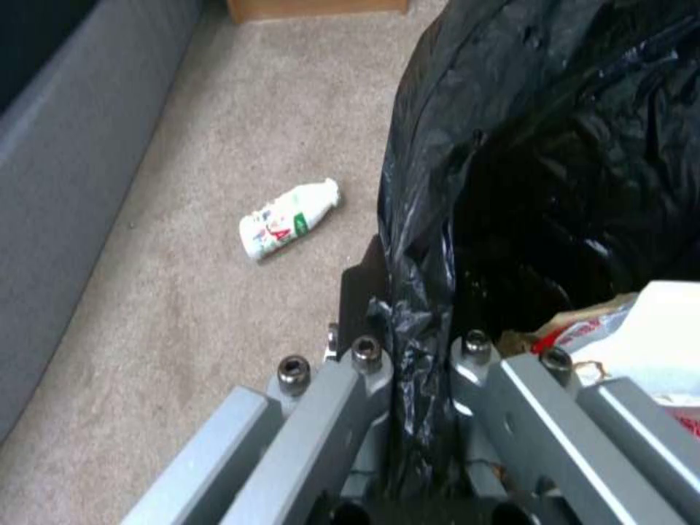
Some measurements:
Question: Checking: how far is the spot at (256, 238) from my camera right now? A rough figure will do.
Answer: About 0.49m.

Question: How far away does the spot at (28, 168) sit from the point where this was shot? A rough figure will do.
Answer: About 0.46m.

Question: Is it the spot at (119, 271) or the spot at (106, 378) that's farther from the camera?
Answer: The spot at (119, 271).

Question: Please report the distance between the lens and the spot at (84, 230). A rough figure will do.
Answer: About 0.55m.

Question: Estimate the distance between the camera and the spot at (74, 461). A rough figure will do.
Answer: About 0.45m.

Question: What distance separates the spot at (349, 192) from the camera? A rough figure will do.
Answer: About 0.55m.

Question: Next, the distance between the spot at (28, 168) and the spot at (84, 230). A rough figure will do.
Answer: About 0.11m.

